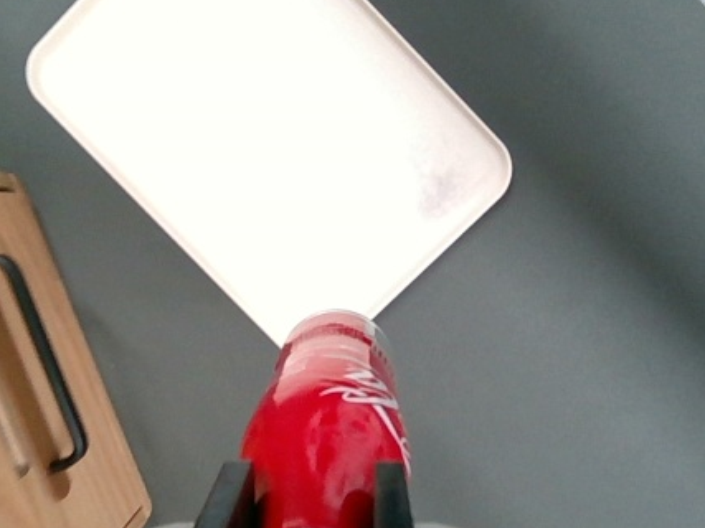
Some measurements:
What's the distance from my viewpoint to the spot at pixel (15, 320), in centimetres? Return JSON.
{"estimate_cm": 47.7}
For this image, determine the depth of the spot at pixel (507, 482). Use centimetres. Return JSON.
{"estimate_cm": 59.5}
Estimate depth: the spot at pixel (172, 93). Use centimetres. Return JSON.
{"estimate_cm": 56.7}
